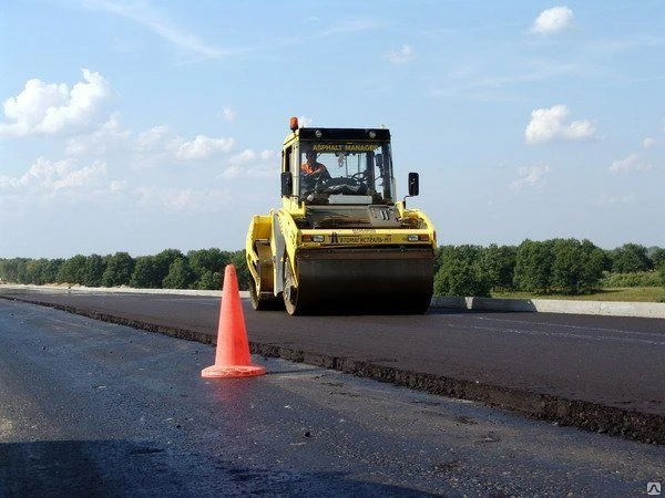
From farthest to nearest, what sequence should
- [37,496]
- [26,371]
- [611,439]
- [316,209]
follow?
1. [316,209]
2. [26,371]
3. [611,439]
4. [37,496]

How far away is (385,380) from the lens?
8.02 metres

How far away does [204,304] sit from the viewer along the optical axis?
29.0 m

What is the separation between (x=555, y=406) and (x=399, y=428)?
1250 mm

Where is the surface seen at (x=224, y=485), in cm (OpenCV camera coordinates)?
(-49, 108, 411)

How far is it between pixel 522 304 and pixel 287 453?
1648 centimetres

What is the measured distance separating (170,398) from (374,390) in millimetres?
1640

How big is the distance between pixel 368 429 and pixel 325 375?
9.55 ft

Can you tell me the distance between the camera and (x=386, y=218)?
17.3m

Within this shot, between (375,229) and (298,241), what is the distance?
61.0 inches

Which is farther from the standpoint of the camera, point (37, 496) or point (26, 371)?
point (26, 371)

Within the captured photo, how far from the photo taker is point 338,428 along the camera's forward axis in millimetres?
5508

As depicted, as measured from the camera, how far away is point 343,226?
1697cm

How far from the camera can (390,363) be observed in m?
8.70

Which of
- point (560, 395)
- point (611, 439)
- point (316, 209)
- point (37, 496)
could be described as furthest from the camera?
point (316, 209)

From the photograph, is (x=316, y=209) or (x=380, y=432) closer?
(x=380, y=432)

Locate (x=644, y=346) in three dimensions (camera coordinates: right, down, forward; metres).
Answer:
(3.54, 1.11, 10.25)

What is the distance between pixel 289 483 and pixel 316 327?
1028 cm

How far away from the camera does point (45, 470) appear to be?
4477 mm

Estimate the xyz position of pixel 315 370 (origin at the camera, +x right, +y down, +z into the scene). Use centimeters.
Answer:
(-17, 119, 882)

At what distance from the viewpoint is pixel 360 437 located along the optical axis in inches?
205

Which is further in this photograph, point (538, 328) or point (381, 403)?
point (538, 328)

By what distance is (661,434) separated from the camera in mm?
5215
